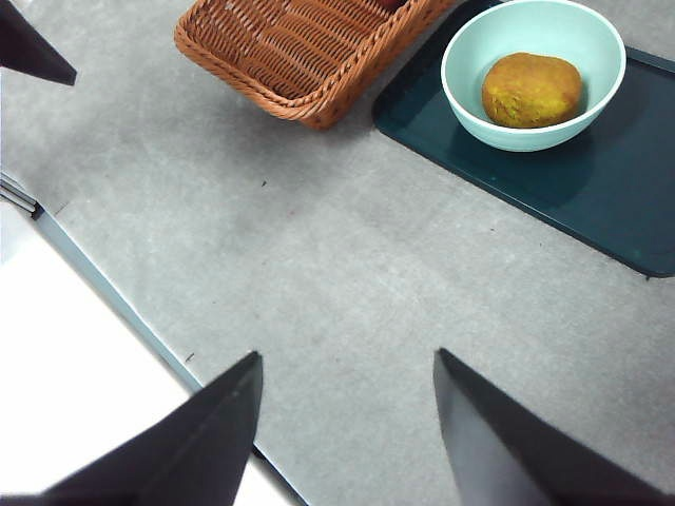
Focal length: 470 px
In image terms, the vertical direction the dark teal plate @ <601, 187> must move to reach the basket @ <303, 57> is up.
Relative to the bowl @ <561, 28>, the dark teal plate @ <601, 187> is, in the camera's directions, 20 mm to the right, 121 mm down and 18 mm back.
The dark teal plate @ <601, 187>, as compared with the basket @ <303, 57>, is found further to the right in the image.
